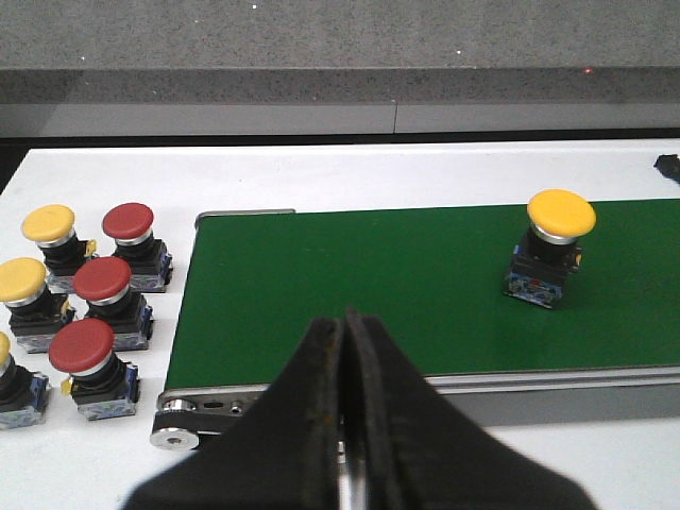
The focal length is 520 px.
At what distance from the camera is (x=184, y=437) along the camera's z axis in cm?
29.9

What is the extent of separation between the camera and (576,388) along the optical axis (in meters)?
0.329

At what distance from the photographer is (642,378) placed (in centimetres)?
32.3

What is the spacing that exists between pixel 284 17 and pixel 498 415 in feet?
1.612

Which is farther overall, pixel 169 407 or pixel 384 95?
pixel 384 95

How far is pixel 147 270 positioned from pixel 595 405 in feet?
1.165

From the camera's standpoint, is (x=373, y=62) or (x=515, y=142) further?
(x=515, y=142)

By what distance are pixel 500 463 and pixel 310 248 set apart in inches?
13.13

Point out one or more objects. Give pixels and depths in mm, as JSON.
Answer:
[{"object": "yellow button", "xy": [553, 248], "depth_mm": 324}]

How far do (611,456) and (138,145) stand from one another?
21.36 inches

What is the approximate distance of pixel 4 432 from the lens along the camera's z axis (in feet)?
1.191

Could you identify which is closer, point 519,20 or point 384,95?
point 384,95

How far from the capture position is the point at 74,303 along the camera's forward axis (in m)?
0.440

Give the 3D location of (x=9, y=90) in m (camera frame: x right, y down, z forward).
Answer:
(-0.346, -0.146, 0.547)

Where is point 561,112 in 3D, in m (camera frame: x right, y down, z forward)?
(0.245, -0.133, 0.584)

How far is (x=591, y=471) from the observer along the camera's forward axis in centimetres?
34.2

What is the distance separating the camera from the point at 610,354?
32.6 cm

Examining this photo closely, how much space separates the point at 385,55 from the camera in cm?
54.9
